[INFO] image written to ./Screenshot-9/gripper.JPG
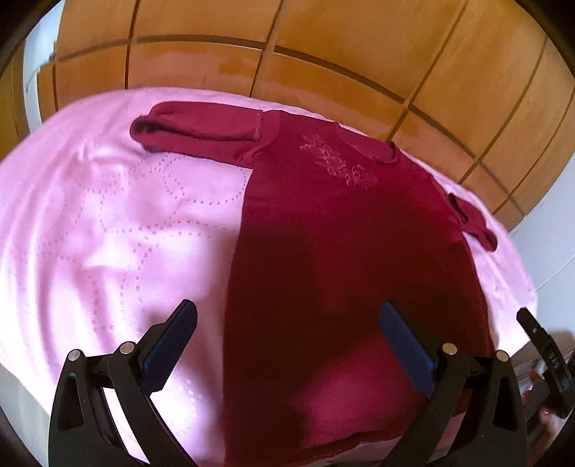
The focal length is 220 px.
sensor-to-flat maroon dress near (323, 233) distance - 22.5cm.
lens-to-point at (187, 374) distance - 12.1cm.
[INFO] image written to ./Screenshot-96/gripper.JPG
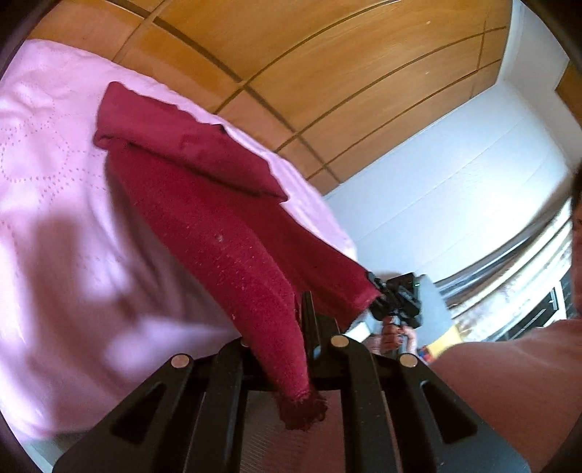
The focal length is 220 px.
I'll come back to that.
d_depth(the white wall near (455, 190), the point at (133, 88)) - 91.0cm.
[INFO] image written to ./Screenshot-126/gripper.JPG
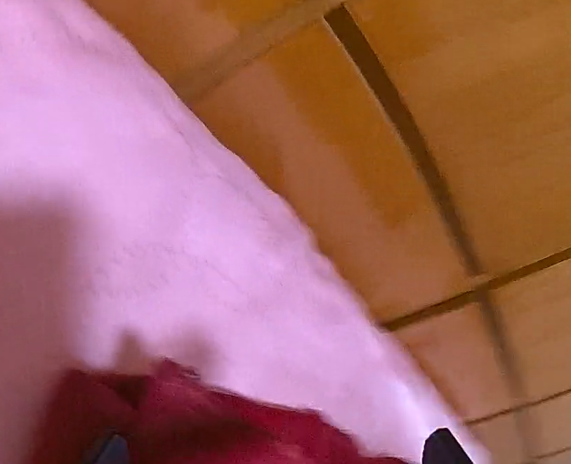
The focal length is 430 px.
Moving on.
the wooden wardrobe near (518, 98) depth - 34.6cm.
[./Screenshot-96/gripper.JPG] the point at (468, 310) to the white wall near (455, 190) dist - 82.7cm.
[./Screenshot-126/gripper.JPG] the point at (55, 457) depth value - 11.5cm.
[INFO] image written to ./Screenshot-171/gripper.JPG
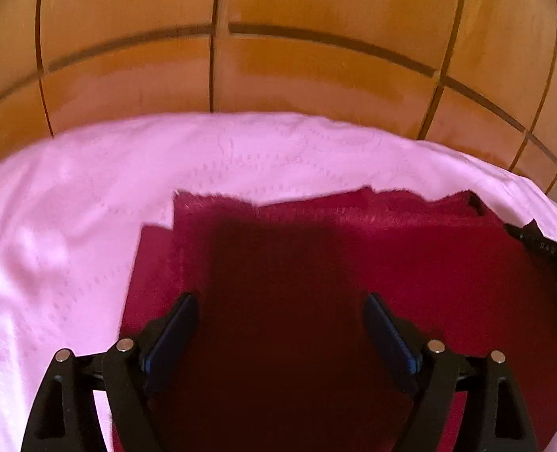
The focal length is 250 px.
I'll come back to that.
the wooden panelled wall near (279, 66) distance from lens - 30.7cm.
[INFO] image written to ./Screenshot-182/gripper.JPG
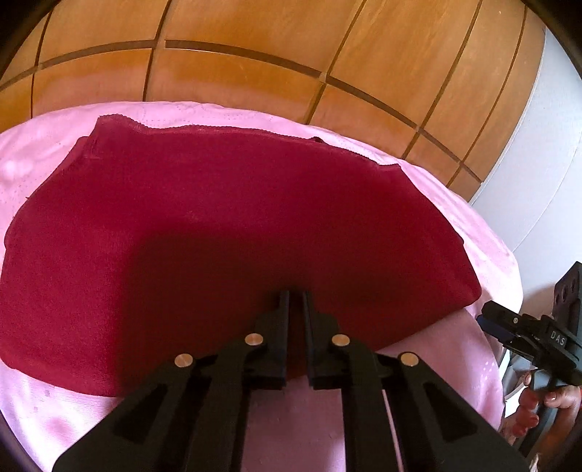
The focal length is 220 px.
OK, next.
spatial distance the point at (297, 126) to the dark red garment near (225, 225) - 34.1cm.
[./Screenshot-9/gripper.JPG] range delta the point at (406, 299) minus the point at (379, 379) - 6.1cm.
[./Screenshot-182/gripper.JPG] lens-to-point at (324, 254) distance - 14.2cm.
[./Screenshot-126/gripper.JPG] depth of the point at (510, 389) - 65.1cm.
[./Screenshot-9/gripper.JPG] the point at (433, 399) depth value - 4.0cm.
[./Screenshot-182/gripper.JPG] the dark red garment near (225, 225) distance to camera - 12.8cm.
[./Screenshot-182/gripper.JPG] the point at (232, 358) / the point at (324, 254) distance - 9.3cm.
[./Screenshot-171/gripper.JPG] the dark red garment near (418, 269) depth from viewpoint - 13.9cm.
